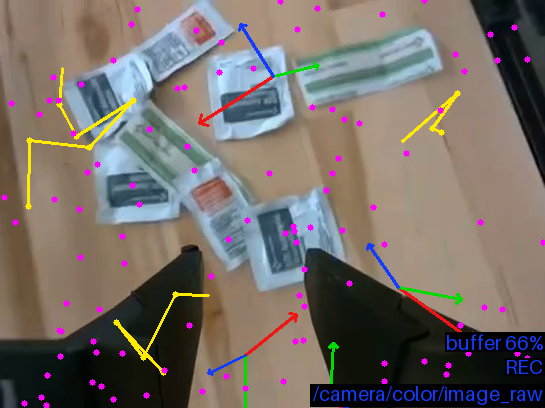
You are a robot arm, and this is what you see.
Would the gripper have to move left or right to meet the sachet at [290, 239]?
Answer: right
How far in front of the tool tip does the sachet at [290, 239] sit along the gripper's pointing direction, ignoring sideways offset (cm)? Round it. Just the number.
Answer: 10
